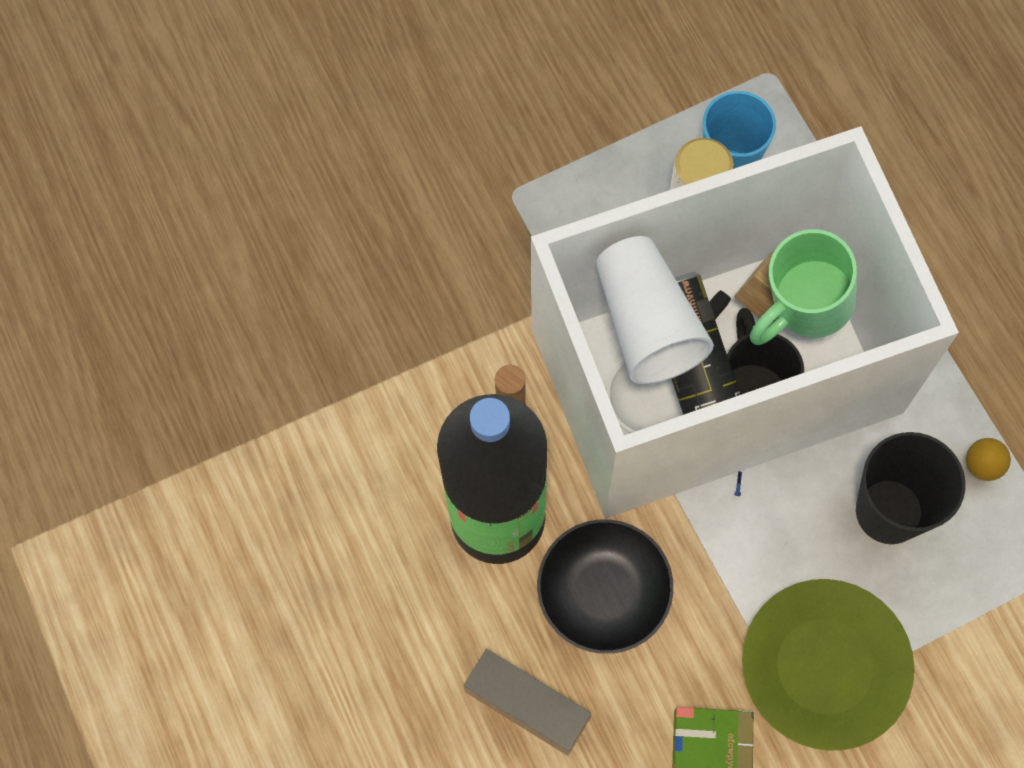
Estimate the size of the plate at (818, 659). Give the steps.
Real span ≈ 15.1 cm
Edges: (750, 626), (906, 703)
Span in the image = √((906 - 750)² + (703 - 626)²) = 174 px
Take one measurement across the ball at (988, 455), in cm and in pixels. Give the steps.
Real span ≈ 3.8 cm
Edges: (988, 438), (988, 480)
Span in the image = 480 - 438 = 42 px
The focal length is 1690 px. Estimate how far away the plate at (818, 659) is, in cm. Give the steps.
Distance = focal length · real span / span in the image = 1690 · 15.1 / 174 = 146.7 cm
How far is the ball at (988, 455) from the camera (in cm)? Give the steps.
Distance = focal length · real span / span in the image = 1690 · 3.8 / 42 = 152.9 cm
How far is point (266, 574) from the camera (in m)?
1.55
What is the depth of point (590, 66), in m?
2.68
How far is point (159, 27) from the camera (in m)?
2.71
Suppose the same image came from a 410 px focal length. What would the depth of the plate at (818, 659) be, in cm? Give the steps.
Distance = focal length · real span / span in the image = 410 · 15.1 / 174 = 35.6 cm
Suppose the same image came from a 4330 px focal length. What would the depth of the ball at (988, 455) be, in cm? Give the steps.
Distance = focal length · real span / span in the image = 4330 · 3.8 / 42 = 391.8 cm
